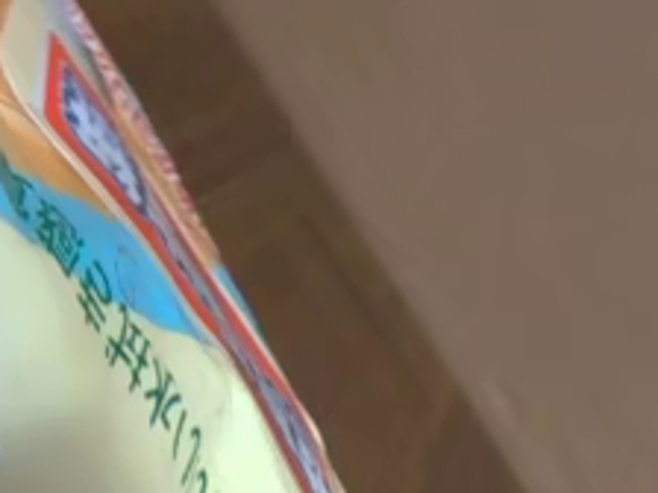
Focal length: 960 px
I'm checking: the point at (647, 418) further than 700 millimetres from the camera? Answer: No
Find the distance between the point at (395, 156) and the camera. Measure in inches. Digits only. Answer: 15.7
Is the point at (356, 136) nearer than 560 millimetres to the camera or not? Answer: Yes
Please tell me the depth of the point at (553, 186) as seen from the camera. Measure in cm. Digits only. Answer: 37.8
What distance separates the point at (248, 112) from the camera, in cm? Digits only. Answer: 37.1
